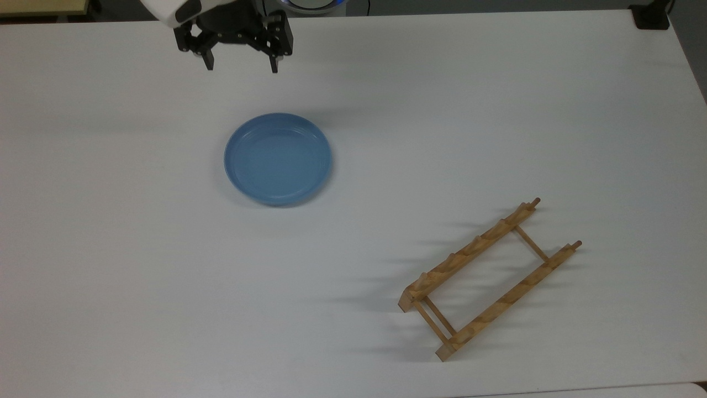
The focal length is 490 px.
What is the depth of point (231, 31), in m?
0.596
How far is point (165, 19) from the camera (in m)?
0.512
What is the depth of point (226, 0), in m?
0.541
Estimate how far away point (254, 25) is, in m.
0.620
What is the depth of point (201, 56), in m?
0.687
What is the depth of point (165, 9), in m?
0.509
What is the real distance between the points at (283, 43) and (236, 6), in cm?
9.5
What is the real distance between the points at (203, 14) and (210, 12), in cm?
1.2
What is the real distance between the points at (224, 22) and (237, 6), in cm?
2.7
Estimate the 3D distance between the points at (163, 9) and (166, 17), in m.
0.008
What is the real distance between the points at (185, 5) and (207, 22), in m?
0.068
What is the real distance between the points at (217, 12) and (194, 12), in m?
0.038
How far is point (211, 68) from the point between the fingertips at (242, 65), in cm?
4.5
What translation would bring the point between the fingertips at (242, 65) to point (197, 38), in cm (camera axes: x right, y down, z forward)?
-5.1, -2.4, -4.6
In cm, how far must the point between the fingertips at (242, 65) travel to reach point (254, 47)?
7.3
